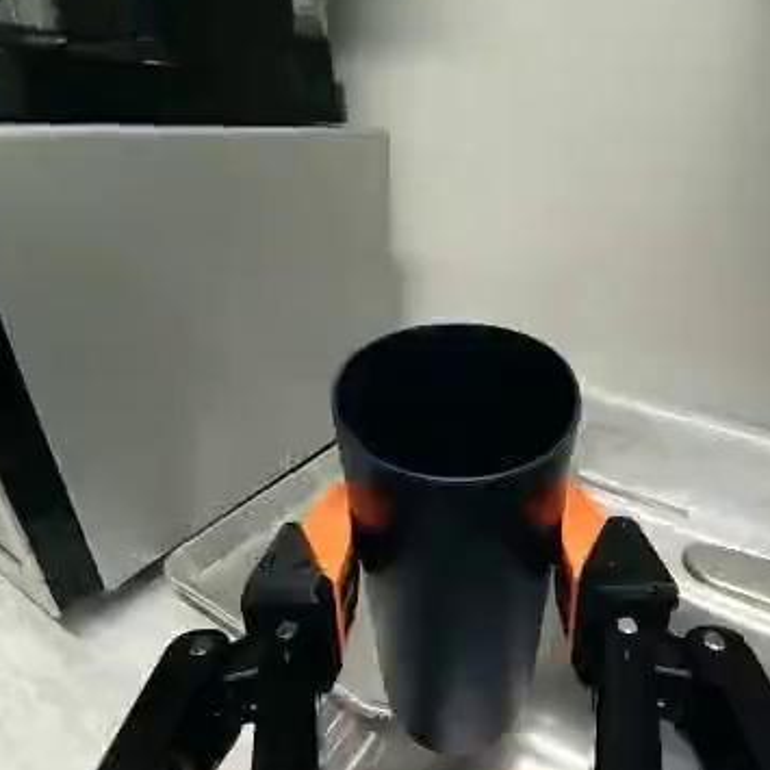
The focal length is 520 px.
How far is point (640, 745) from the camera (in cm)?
9.8
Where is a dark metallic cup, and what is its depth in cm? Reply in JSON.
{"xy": [458, 417], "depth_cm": 17.1}
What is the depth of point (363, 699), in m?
0.31
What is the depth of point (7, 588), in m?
0.40
